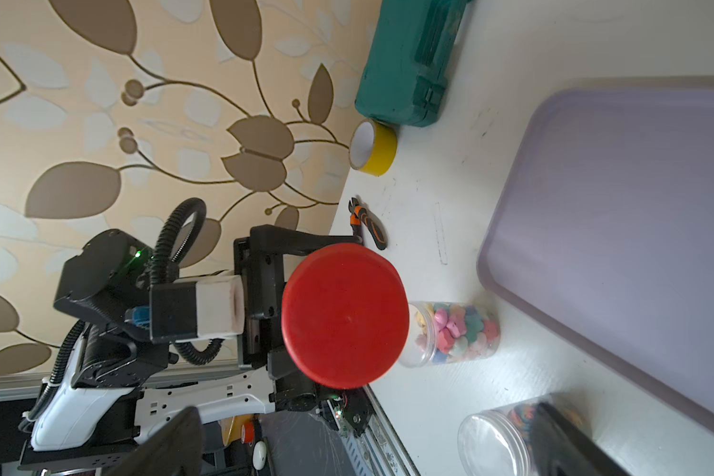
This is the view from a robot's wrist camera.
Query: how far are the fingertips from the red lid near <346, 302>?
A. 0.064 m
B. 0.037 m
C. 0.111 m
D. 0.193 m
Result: A.
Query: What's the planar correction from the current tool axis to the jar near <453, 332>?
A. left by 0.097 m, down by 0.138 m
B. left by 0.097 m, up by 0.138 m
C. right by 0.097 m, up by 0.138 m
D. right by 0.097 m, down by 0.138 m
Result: D.
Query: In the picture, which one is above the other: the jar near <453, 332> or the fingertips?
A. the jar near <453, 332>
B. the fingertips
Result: A.
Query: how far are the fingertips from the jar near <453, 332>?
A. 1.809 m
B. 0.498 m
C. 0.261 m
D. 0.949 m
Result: C.
